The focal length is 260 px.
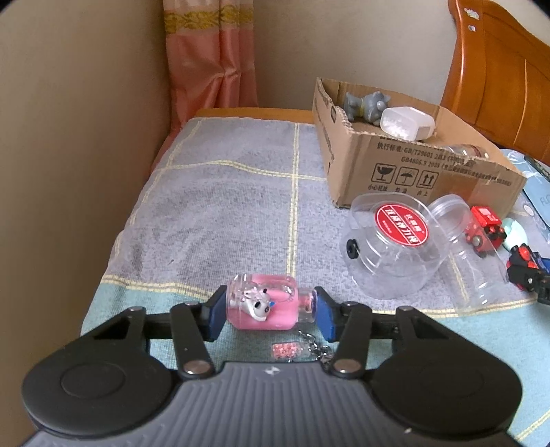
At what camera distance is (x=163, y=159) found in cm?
28.6

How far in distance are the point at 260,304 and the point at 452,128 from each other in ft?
1.453

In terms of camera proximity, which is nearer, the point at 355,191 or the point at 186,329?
the point at 186,329

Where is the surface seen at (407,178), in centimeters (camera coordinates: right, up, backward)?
(12.0, 4.7, -20.4)

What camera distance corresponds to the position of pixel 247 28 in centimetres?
54.3

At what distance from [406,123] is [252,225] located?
0.284 meters

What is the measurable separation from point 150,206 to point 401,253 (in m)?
0.211

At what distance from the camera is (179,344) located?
0.070 meters

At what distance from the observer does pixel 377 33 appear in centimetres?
64.5

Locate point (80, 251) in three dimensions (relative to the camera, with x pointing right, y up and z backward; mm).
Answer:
(-350, -36, -370)

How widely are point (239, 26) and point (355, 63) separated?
45.1 cm

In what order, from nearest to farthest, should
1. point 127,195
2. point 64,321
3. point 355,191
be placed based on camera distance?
point 355,191 → point 64,321 → point 127,195

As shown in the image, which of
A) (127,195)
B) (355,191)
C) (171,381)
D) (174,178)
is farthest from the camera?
(127,195)

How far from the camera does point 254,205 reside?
229 mm

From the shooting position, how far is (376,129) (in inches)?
14.13

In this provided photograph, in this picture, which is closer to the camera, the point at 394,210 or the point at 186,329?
the point at 186,329

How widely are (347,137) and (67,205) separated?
43.0cm

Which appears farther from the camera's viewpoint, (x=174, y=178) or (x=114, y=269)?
(x=174, y=178)

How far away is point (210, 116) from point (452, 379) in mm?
434

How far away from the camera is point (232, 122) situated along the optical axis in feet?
1.166

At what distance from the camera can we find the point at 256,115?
39.0 centimetres

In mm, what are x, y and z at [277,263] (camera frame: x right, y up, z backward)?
(3, -23, -187)

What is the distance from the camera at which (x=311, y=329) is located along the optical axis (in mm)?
151
